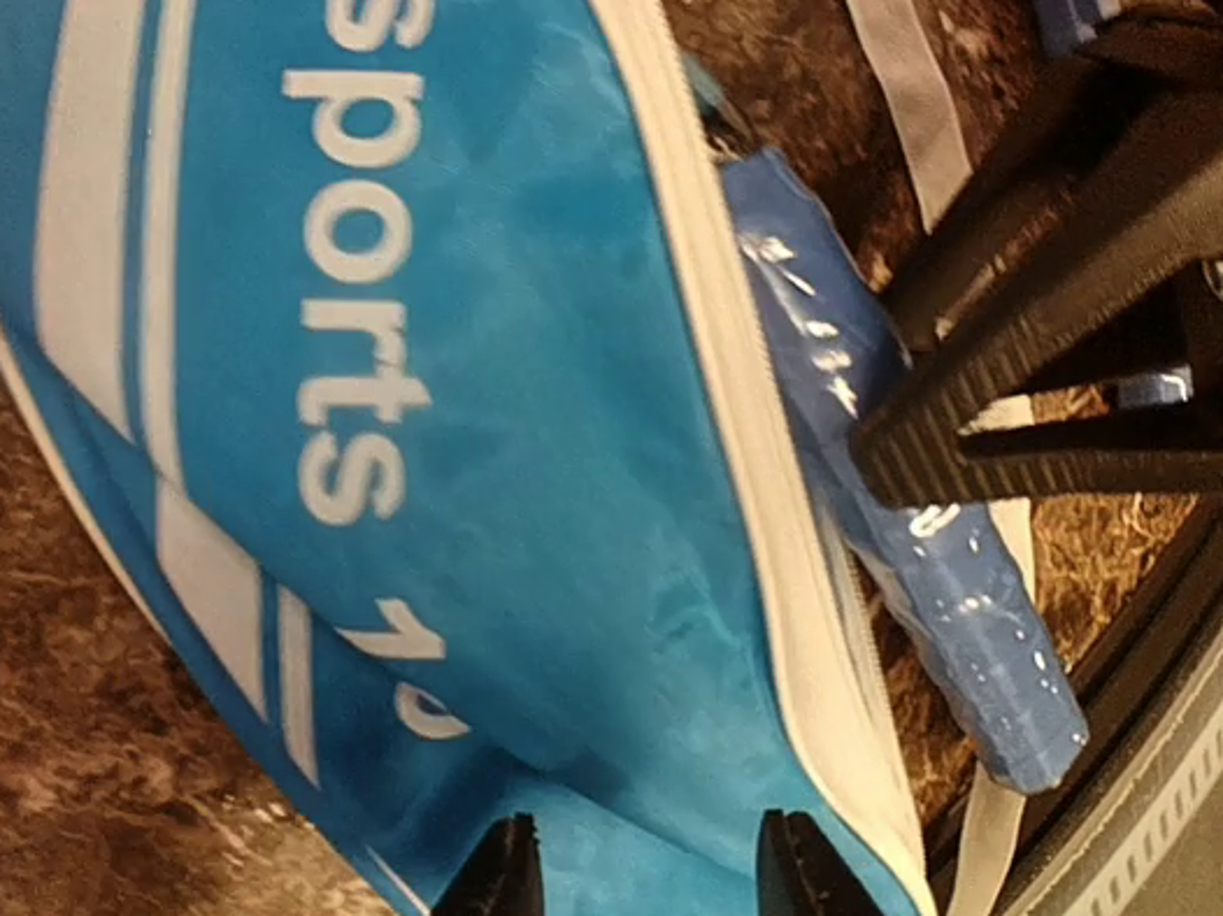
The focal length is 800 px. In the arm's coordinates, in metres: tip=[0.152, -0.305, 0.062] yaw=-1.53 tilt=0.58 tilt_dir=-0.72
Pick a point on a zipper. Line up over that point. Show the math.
Zipper: pixel (847, 749)
Where the gripper would land: (573, 763)
Error right in the picture ≈ 0.050 m
Error up in the picture ≈ -0.006 m
Picture right, in the arm's axes = (cos(yaw), sin(yaw)) = (cos(-1.53), sin(-1.53)) = (0.041, -0.999)
Picture up, in the arm's axes = (-sin(yaw), cos(yaw)) = (0.999, 0.041)
Move = error right · picture right + error up · picture up = 0.050 · (0.041, -0.999) + (-0.006) · (0.999, 0.041) = (-0.004, -0.050) m
New position = tip + move = (0.152, -0.305) + (-0.004, -0.050) = (0.148, -0.355) m
Distance to move = √((-0.004)² + (-0.050)²) = 0.050 m
Lined up to begin with (within 0.02 m)? 0.050 ≥ 0.02, so no
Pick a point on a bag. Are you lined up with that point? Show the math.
Bag: pixel (315, 180)
Where the gripper would land: (573, 763)
Error right in the picture ≈ -0.037 m
Error up in the picture ≈ 0.088 m
Picture right, in the arm's axes = (cos(yaw), sin(yaw)) = (cos(-1.53), sin(-1.53)) = (0.041, -0.999)
Picture up, in the arm's axes = (-sin(yaw), cos(yaw)) = (0.999, 0.041)
Move = error right · picture right + error up · picture up = -0.037 · (0.041, -0.999) + 0.088 · (0.999, 0.041) = (0.086, 0.041) m
New position = tip + move = (0.152, -0.305) + (0.086, 0.041) = (0.238, -0.264) m
Distance to move = √(0.086² + 0.041²) = 0.095 m
Lined up (within 0.02 m)? 0.095 ≥ 0.02, so no
